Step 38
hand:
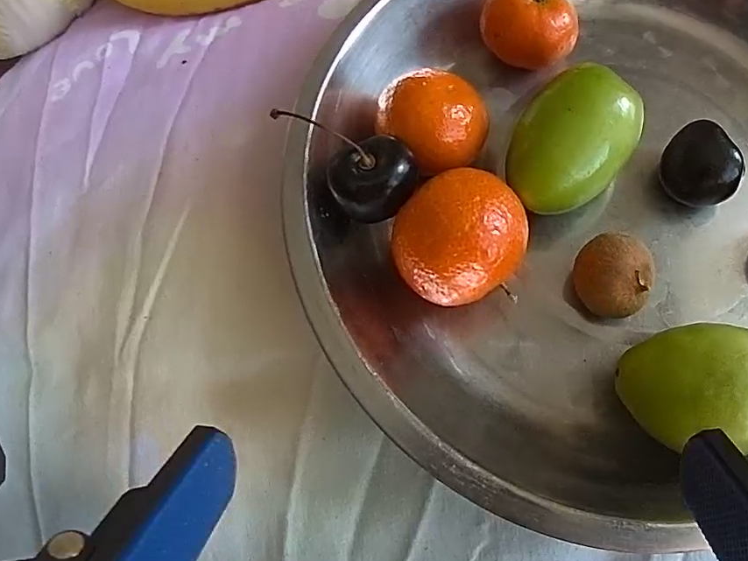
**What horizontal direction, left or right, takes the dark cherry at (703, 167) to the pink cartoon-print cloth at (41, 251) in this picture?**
left

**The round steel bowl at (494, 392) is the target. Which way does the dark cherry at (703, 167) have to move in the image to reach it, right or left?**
left

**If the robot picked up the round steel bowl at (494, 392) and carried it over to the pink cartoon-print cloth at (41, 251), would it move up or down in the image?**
up

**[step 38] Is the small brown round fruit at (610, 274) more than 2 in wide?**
no

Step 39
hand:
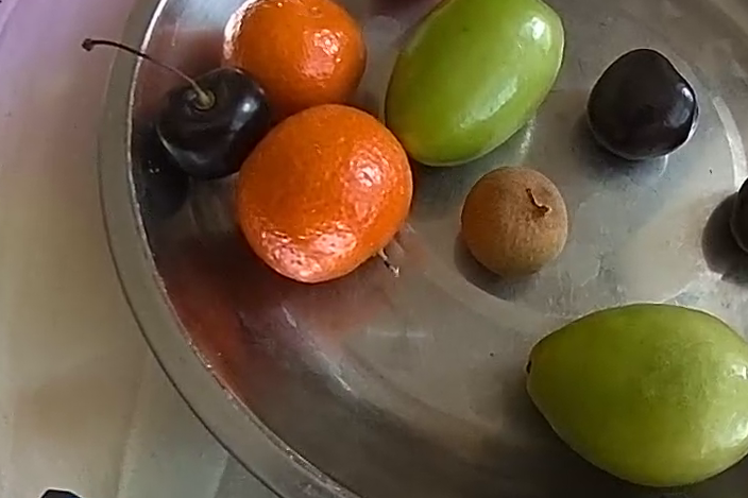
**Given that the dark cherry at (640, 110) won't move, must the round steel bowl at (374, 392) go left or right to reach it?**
right

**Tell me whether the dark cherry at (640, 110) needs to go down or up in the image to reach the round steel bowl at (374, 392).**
down

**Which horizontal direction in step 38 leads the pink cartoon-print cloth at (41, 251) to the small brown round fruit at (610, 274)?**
right

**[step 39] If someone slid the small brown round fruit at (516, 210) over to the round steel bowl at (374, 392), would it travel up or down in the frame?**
down

